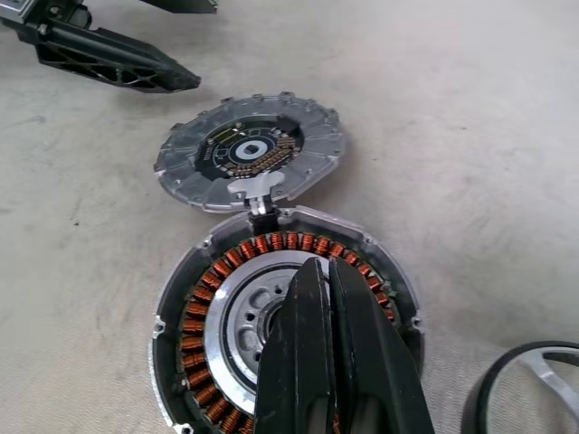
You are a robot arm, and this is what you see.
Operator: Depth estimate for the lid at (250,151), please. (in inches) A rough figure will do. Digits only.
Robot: 7
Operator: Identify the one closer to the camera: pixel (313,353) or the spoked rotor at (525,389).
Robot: pixel (313,353)
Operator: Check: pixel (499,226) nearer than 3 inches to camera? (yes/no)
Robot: No.
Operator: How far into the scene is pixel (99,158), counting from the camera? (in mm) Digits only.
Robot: 194
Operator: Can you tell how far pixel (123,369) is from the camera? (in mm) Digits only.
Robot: 131
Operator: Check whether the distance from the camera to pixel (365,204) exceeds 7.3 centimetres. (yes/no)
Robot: Yes.
